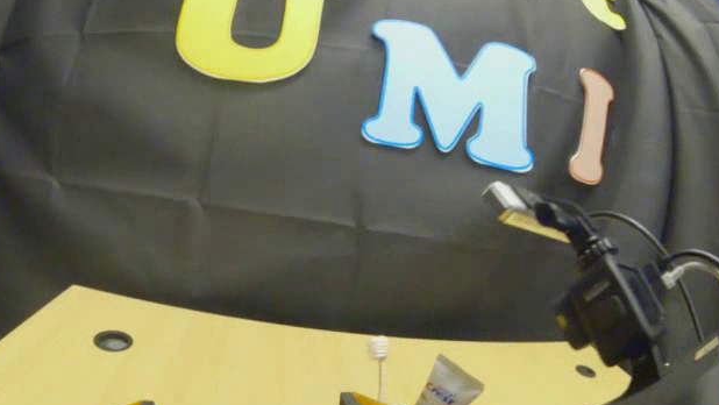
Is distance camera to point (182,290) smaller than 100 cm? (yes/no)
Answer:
yes
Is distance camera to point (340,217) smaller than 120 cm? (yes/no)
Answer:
yes
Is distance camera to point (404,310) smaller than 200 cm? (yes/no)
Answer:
yes
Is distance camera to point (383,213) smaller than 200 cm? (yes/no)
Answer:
yes
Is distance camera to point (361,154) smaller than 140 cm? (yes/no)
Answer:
yes
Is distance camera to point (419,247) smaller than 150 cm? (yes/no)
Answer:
yes
